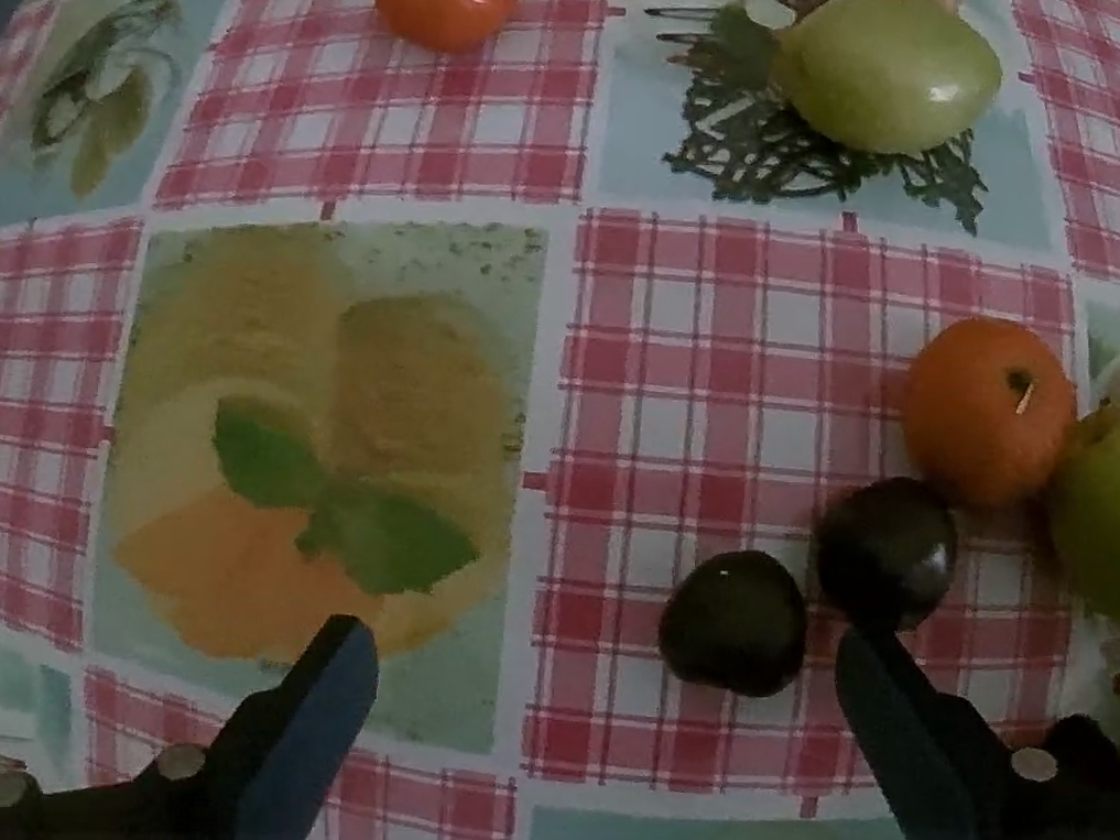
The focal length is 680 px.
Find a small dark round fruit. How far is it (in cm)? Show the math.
Pixel: (732, 628)
Edge pixels: (720, 687), (753, 550)
Size in pixels = √((753 − 720)² + (687 − 550)²) = 141 px
True size ≈ 2.5 cm
Depth = focal length × true size / size in pixels = 680 × 2.5 / 141 = 12.1 cm
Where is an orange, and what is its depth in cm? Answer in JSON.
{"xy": [989, 404], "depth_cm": 10.6}
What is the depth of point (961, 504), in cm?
13.0
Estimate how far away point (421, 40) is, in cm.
14.1
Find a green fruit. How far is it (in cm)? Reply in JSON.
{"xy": [879, 72], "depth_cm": 11.3}
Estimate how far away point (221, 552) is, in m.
0.14
